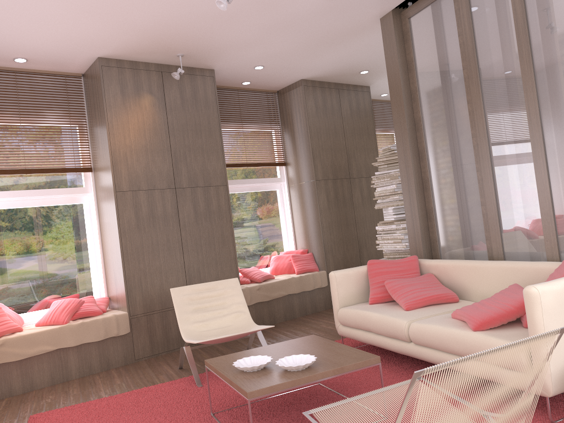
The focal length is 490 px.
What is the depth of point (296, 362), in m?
2.874
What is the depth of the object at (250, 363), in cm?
299.3
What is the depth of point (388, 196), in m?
6.266
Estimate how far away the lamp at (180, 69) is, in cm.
538.3
